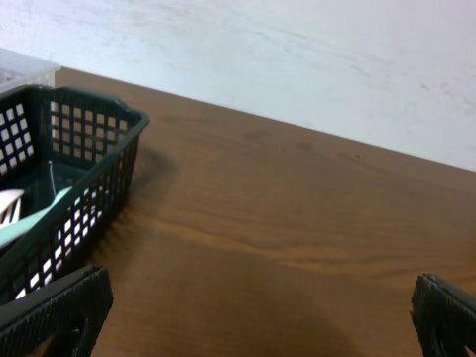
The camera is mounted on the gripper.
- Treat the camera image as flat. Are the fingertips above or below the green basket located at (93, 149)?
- below
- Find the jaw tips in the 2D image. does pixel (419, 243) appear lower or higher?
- higher
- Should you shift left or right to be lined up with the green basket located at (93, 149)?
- left
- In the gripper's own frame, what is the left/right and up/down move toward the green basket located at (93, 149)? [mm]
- left: 178 mm, down: 43 mm
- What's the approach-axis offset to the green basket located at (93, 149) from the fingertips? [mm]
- 250 mm
